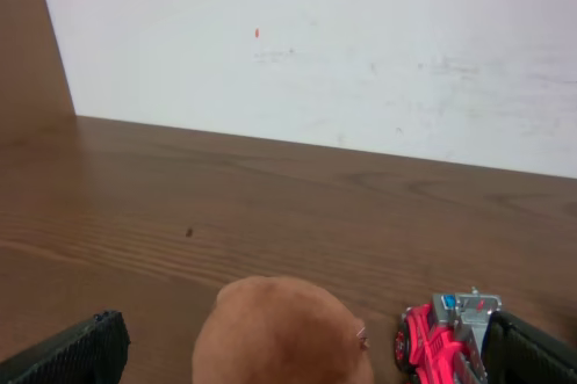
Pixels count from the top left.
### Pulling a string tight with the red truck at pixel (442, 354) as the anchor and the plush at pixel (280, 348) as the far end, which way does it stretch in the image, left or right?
Left.

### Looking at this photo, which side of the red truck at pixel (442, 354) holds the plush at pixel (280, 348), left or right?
Left.

